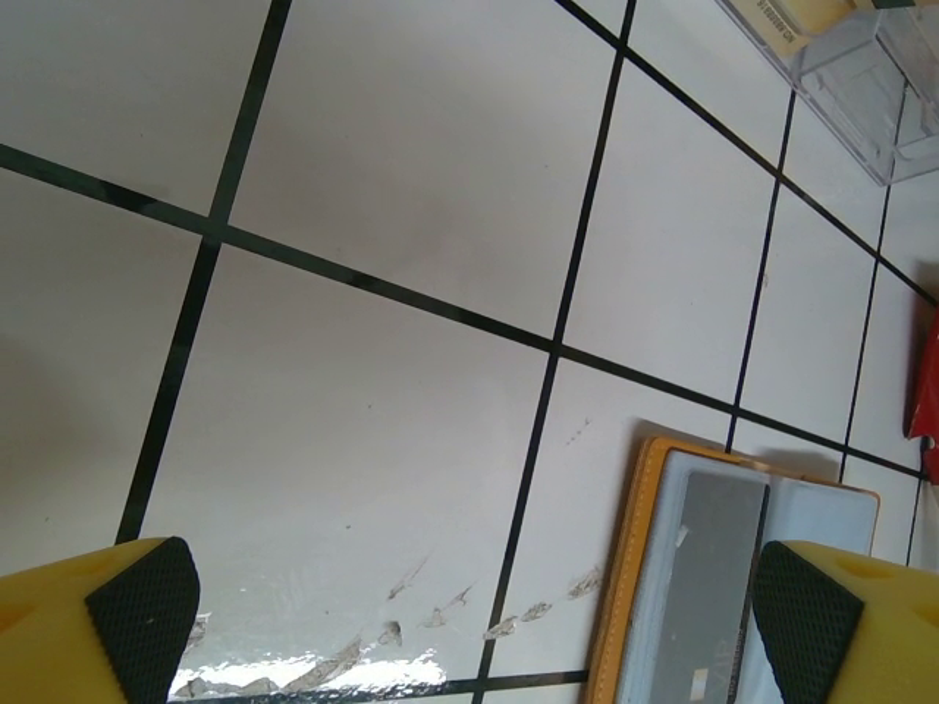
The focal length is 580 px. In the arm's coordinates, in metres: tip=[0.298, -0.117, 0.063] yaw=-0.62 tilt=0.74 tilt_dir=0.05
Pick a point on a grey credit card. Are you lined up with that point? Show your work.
Grey credit card: at (722, 512)
Spot straight below the gripper: (339, 492)
Offset right in the picture ≈ 0.142 m
Offset up in the picture ≈ -0.027 m
Picture right, in the arm's axes = (cos(yaw), sin(yaw)) = (cos(-0.62), sin(-0.62)) = (0.814, -0.581)
Picture up, in the arm's axes = (-sin(yaw), cos(yaw)) = (0.581, 0.814)
Move = offset right × picture right + offset up × picture up = 0.142 × (0.814, -0.581) + (-0.027) × (0.581, 0.814) = (0.100, -0.104) m
Goal = tip + move = (0.298, -0.117) + (0.100, -0.104) = (0.398, -0.221) m
Distance to move = √(0.100² + (-0.104)²) = 0.144 m
Lined up (within 0.02 m)? 0.144 ≥ 0.02, so no
